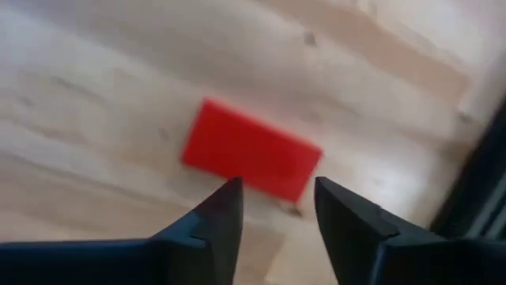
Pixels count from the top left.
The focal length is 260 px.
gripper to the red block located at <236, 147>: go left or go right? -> Left
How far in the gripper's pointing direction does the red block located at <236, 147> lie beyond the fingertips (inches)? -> 1.1 inches
